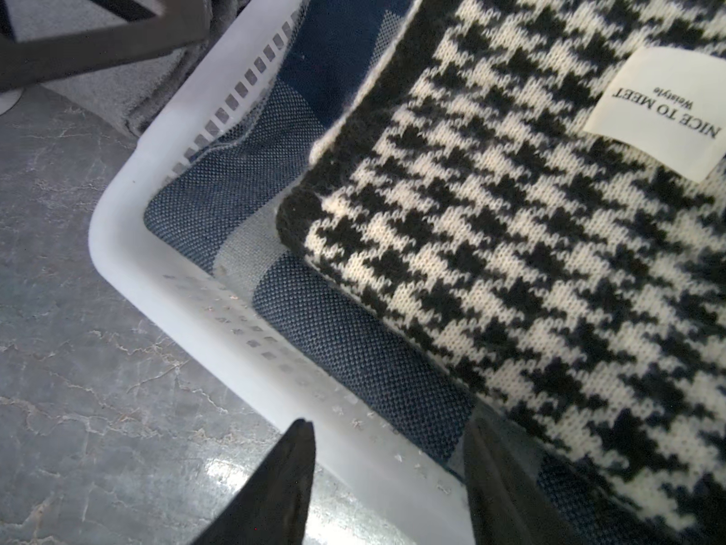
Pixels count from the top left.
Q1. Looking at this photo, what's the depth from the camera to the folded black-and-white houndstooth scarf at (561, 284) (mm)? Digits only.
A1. 120

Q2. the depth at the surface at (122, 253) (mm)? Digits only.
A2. 165

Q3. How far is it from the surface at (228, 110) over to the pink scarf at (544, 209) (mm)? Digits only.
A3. No pink scarf in view.

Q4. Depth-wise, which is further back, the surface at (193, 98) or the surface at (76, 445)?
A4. surface at (76, 445)

